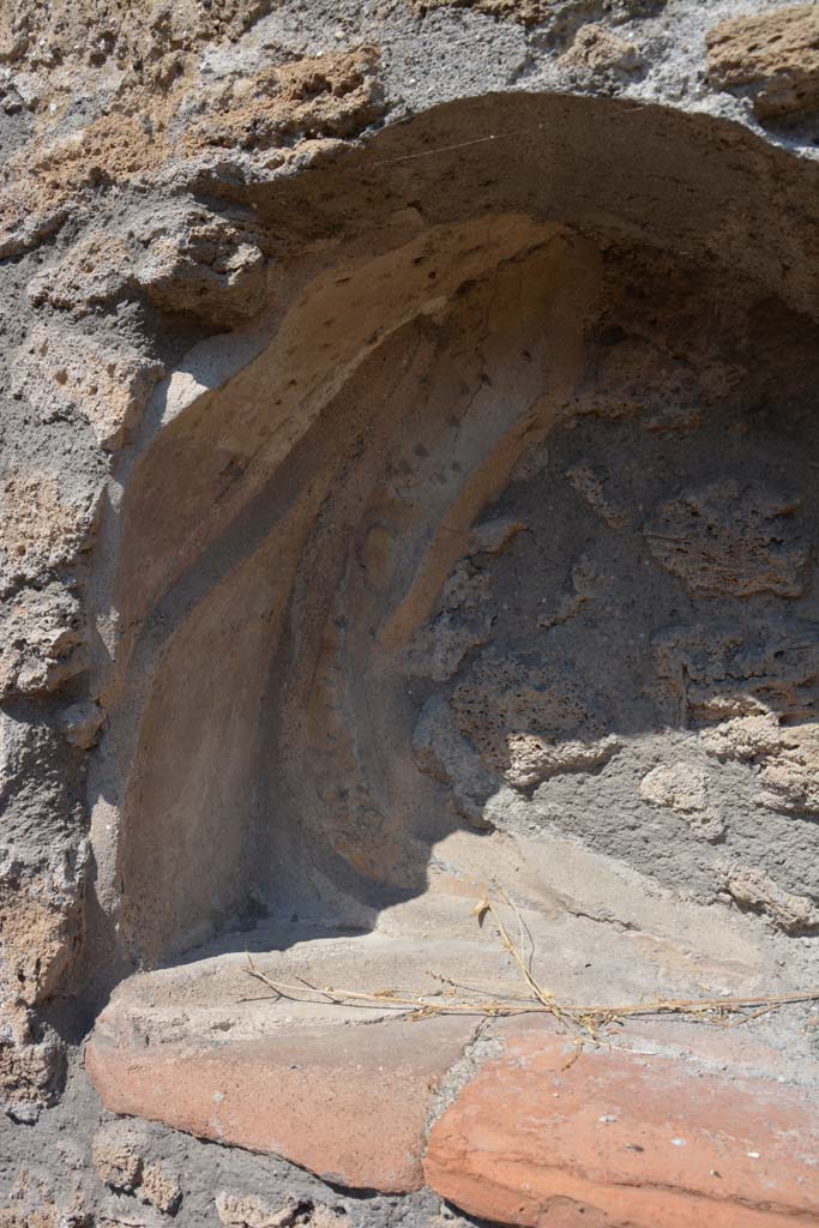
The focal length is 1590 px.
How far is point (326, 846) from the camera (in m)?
1.02
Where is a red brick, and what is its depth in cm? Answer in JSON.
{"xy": [293, 1093], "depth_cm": 84.8}
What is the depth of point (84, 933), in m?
0.91
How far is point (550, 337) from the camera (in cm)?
96.1
